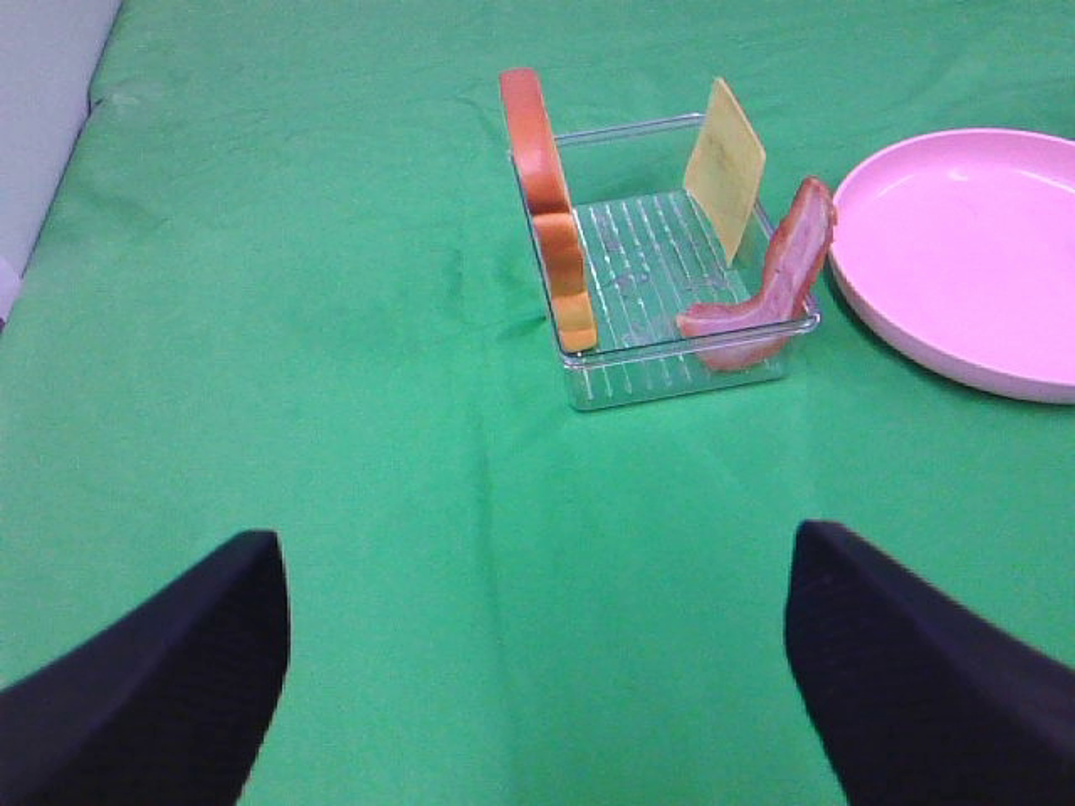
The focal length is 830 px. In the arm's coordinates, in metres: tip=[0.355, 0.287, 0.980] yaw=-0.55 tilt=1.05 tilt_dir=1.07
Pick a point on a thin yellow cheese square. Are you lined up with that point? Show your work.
Thin yellow cheese square: pixel (726, 170)
Where the gripper would land, going straight down: below the image
Offset right in the image ≈ 0.106 m
Offset up in the image ≈ 0.357 m
Image right, in the arm's axes = (cos(yaw), sin(yaw)) = (cos(-0.55), sin(-0.55)) = (0.853, -0.523)
Image up, in the arm's axes = (-sin(yaw), cos(yaw)) = (0.523, 0.853)
Move = offset right × image right + offset up × image up = 0.106 × (0.853, -0.523) + 0.357 × (0.523, 0.853) = (0.277, 0.249) m
New position = tip + move = (0.355, 0.287) + (0.277, 0.249) = (0.632, 0.536) m
Length of the move = √(0.277² + 0.249²) = 0.372 m
Lined up (within 0.02 m)? 0.372 ≥ 0.02, so no
